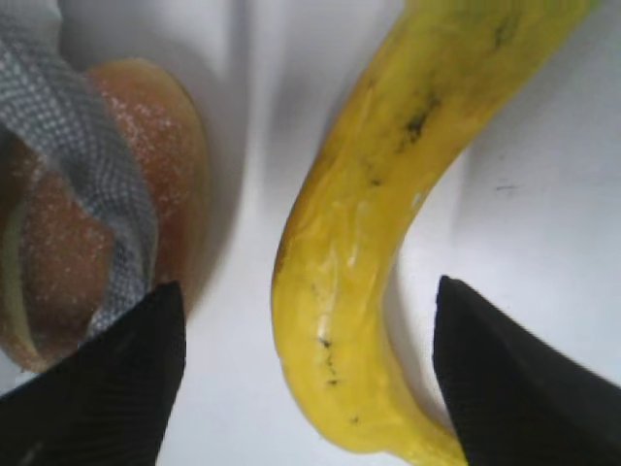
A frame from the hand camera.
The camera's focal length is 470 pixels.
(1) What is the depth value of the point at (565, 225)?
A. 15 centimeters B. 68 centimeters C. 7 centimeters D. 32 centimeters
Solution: A
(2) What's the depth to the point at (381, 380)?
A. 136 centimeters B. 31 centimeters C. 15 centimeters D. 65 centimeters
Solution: C
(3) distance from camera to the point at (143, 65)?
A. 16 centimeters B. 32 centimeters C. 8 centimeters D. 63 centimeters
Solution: A
